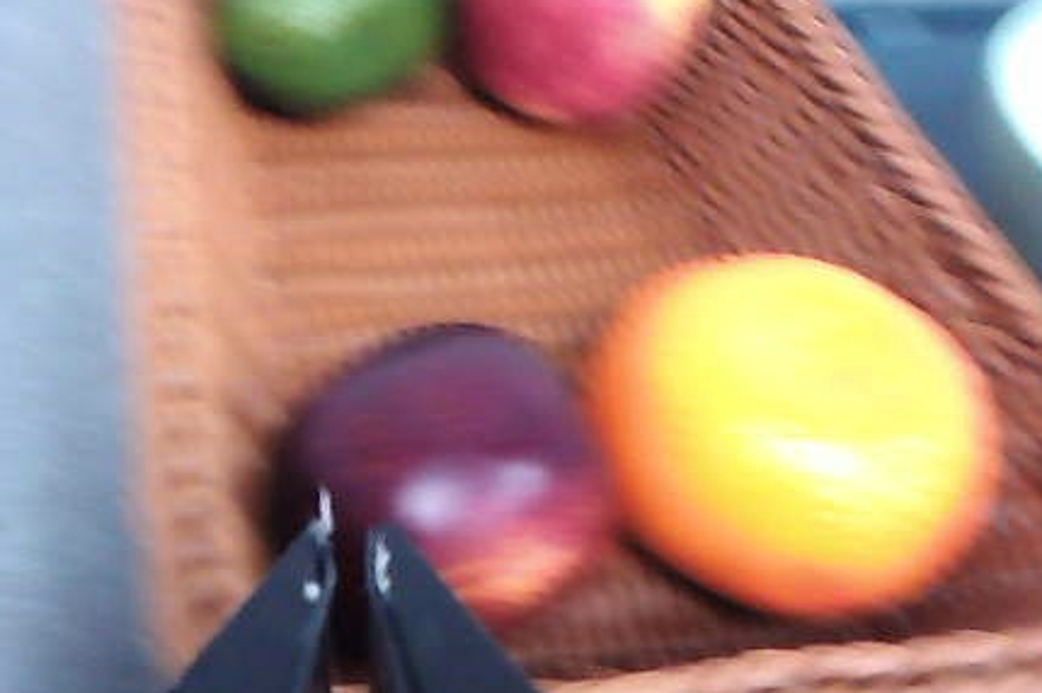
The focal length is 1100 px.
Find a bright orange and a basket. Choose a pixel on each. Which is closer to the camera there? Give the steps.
Bright orange: pixel (800, 430), depth: about 20.9 cm
Basket: pixel (289, 243), depth: about 30.8 cm
Comparison: 20.9 < 30.8
Answer: bright orange
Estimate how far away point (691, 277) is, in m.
0.243
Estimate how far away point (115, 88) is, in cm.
36.4
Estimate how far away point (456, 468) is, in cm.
19.5
